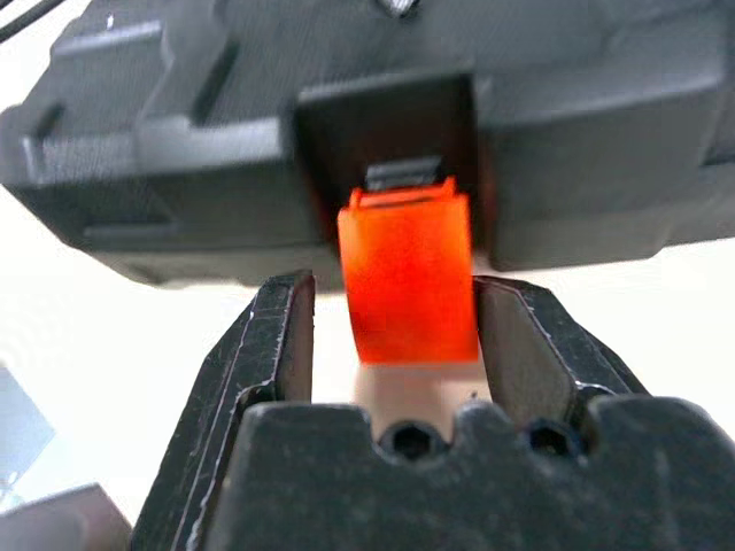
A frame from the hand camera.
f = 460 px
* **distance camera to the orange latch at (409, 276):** 3.9in
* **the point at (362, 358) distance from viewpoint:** 4.3in
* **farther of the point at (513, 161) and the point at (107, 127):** The point at (107, 127)
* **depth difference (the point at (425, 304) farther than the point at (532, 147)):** 0.8in
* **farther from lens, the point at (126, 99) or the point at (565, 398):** The point at (126, 99)
